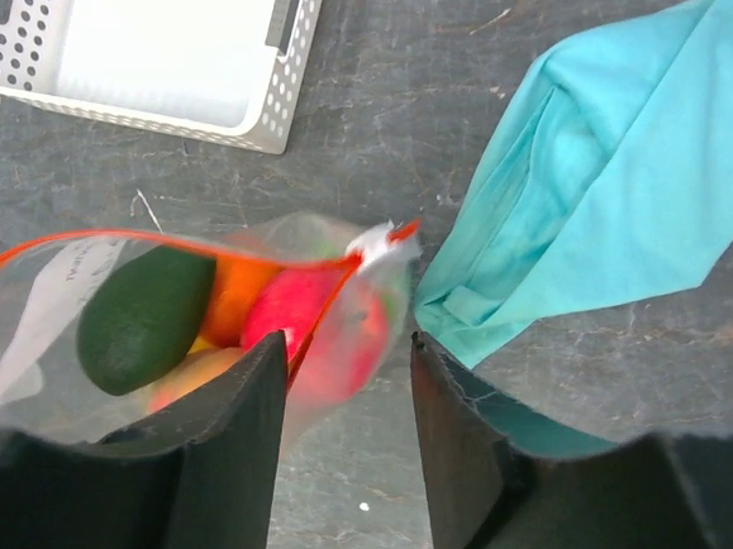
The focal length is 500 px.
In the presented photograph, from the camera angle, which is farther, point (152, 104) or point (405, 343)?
point (152, 104)

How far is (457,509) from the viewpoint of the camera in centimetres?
8.9

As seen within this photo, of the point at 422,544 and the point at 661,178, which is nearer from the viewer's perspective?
the point at 661,178

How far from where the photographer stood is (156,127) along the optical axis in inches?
16.26

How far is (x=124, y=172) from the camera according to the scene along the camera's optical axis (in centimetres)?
45.5

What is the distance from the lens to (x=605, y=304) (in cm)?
34.2

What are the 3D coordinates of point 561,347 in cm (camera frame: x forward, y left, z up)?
(36.0, -14.1, -5.3)

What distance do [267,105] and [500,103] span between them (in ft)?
0.574

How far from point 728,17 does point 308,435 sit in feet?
1.329

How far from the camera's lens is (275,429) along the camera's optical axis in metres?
0.125

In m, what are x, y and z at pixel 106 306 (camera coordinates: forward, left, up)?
(0.237, 0.127, -0.016)

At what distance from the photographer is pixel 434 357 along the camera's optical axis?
12.2cm

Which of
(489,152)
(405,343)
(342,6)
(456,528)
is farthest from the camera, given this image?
(342,6)

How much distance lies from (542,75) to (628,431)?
10.02 inches

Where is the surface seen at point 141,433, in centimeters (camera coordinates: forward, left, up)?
(7.5, 3.5, -2.5)

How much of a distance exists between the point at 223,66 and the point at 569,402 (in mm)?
394

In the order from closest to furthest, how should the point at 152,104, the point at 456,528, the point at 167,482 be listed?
the point at 167,482 → the point at 456,528 → the point at 152,104

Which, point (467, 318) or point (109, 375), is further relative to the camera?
point (467, 318)

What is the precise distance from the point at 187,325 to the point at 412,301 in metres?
0.178

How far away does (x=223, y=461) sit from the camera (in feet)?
0.259

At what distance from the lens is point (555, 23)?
0.371 meters

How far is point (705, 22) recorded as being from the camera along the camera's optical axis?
0.307 m

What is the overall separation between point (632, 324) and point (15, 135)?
0.587 meters
